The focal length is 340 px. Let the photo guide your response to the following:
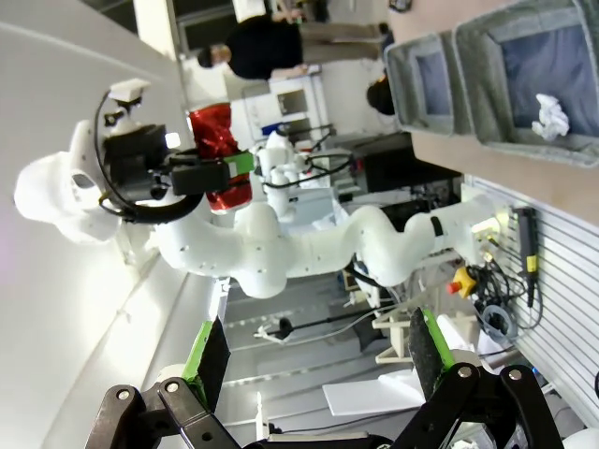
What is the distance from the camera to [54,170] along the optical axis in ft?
1.135

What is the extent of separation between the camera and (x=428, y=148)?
0.897m

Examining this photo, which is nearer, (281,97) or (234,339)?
(234,339)

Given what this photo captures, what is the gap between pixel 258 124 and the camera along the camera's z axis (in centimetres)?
562.9

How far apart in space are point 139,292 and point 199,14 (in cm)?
473.2

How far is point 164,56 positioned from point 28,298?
4778 mm

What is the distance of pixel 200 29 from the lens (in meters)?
5.035

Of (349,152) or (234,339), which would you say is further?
(234,339)

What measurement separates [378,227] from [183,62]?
5701 mm

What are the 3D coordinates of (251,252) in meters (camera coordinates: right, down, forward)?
(-0.097, 0.041, 0.721)

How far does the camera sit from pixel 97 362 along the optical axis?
1.919 meters

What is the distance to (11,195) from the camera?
145.3 centimetres

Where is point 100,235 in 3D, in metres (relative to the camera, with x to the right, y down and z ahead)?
(-0.264, 0.003, 0.410)

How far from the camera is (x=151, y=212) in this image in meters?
0.358

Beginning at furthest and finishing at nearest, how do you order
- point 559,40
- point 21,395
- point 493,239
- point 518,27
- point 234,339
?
point 234,339 > point 21,395 > point 493,239 > point 518,27 > point 559,40

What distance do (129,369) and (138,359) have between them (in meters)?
0.188

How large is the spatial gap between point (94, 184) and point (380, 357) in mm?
2625

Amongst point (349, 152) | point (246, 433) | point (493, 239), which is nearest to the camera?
point (493, 239)

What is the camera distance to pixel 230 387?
3916mm

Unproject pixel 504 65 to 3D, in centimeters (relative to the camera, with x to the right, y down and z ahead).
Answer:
(36.0, -29.0, 46.5)

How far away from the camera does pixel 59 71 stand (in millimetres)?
2041

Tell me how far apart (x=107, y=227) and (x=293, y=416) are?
366.5 centimetres

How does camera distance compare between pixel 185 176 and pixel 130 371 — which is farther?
pixel 130 371
